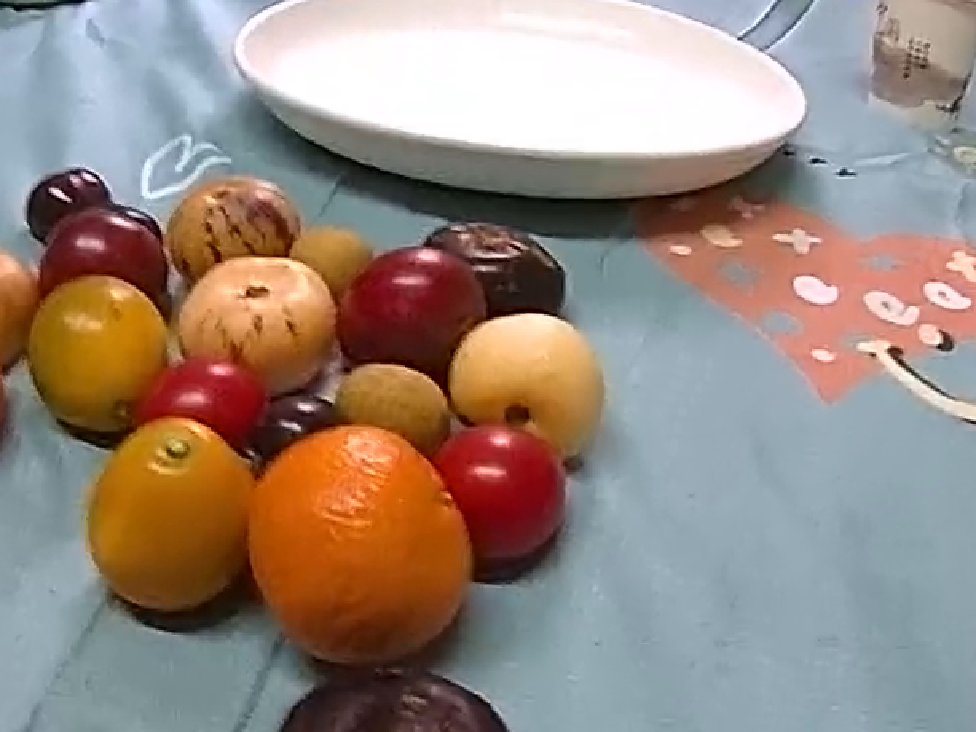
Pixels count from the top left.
[INFO] lens-to-big orange at pixel (x=356, y=539) distance: 7.0 inches
[INFO] lens-to-white plate distance: 17.4 inches
[INFO] lens-to-paper cup distance: 16.3 inches
[INFO] distance the white plate at pixel (x=480, y=86) to the big orange at pixel (x=356, y=539): 13.3 inches
[INFO] the big orange at pixel (x=356, y=539) breadth: 1.6 inches
